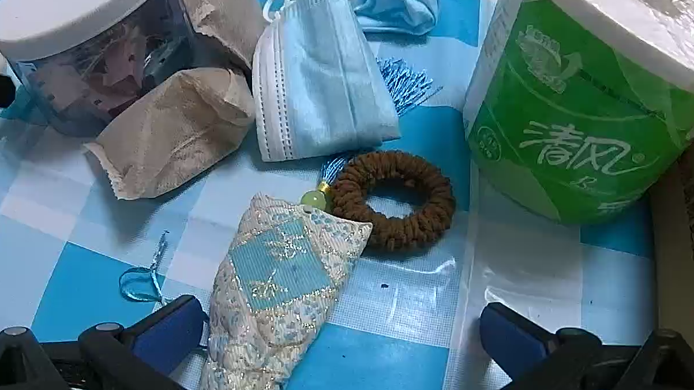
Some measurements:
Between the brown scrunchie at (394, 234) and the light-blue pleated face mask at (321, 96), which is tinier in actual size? the brown scrunchie
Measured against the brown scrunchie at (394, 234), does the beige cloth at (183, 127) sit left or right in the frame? left
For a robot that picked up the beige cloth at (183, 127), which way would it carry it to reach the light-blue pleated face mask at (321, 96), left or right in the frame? right
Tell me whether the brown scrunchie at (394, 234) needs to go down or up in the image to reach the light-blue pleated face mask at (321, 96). up
